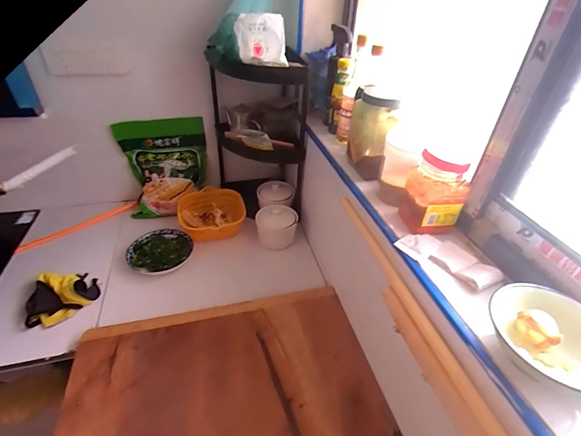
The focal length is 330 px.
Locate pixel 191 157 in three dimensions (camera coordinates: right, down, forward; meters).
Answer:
(-0.341, -0.209, 1.125)

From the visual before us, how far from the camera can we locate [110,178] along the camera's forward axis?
1114mm

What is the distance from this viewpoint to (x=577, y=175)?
0.449 metres

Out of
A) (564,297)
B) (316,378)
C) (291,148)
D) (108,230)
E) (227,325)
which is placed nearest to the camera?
(564,297)

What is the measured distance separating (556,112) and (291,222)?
0.683 meters

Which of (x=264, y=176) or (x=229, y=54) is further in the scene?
(x=264, y=176)

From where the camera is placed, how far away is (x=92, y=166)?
1.033 m

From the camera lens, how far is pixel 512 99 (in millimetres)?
440

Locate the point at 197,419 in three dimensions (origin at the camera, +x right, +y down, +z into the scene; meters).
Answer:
(-0.174, 0.376, 0.607)

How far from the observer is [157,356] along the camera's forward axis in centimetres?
68.9

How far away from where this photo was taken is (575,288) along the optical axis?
40.2cm

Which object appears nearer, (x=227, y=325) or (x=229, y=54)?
(x=227, y=325)

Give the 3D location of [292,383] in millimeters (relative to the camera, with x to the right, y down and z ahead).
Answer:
(4, 330, 651)

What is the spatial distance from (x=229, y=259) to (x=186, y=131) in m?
0.465

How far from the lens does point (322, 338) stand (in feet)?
2.379

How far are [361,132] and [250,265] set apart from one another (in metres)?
0.522

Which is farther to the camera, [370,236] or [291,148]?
[291,148]

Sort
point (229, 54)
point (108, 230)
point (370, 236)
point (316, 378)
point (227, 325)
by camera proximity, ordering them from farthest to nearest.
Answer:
point (108, 230), point (229, 54), point (227, 325), point (316, 378), point (370, 236)

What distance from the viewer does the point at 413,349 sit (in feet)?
1.553

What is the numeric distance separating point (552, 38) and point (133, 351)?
2.837 ft

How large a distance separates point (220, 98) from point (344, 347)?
78.2cm

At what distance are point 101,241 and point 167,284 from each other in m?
0.346

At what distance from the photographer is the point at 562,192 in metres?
0.466
